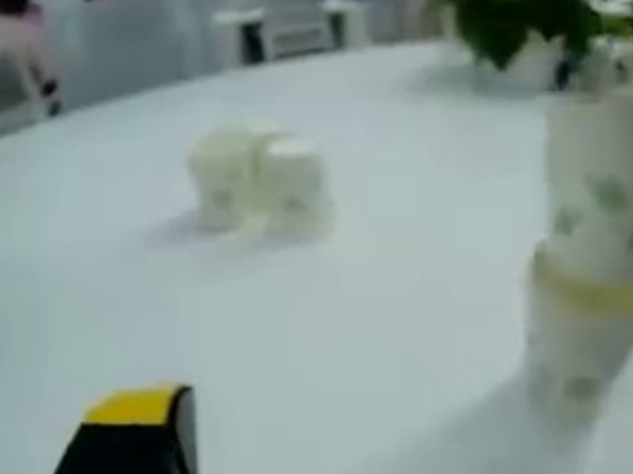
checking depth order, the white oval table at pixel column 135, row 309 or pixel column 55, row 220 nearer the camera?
The white oval table at pixel column 135, row 309
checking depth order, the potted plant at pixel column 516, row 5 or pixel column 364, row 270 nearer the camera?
Pixel column 364, row 270
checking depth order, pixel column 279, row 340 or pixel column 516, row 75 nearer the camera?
Pixel column 279, row 340
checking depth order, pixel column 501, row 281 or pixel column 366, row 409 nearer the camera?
Pixel column 366, row 409
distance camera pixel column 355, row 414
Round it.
10 inches
